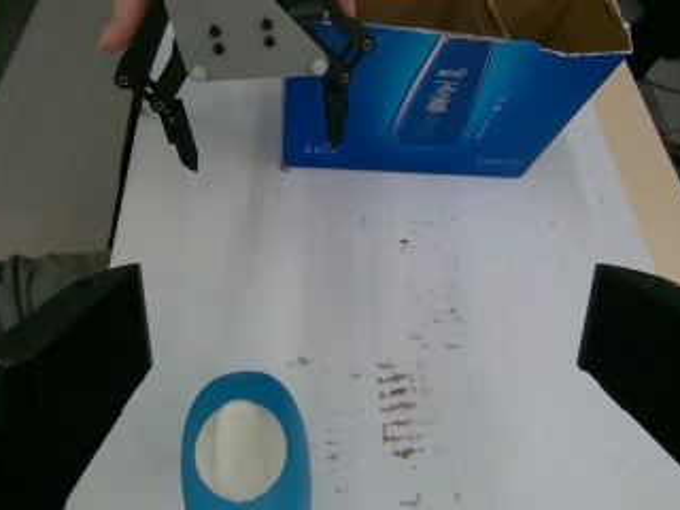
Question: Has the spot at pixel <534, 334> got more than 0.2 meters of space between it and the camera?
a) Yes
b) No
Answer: a

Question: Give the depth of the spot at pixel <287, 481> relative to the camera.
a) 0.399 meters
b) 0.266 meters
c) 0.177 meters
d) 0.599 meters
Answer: c

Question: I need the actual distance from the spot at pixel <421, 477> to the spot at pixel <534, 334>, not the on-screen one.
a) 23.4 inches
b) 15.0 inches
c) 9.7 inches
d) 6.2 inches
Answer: d

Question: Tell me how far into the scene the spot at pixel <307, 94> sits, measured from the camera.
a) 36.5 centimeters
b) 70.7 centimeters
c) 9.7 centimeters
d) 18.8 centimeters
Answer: a

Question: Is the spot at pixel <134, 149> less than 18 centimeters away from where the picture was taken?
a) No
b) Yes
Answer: a

